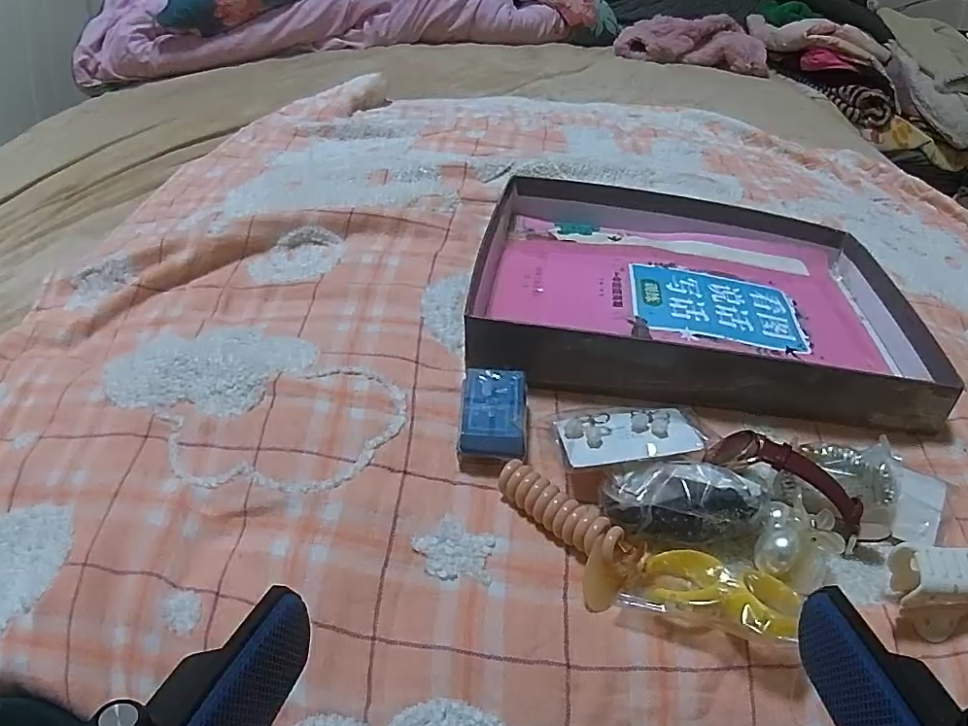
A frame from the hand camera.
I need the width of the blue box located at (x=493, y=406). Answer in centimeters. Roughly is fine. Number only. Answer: 3
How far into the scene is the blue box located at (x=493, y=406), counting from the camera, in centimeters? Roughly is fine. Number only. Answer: 28
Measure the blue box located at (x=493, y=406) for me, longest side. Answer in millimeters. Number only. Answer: 44
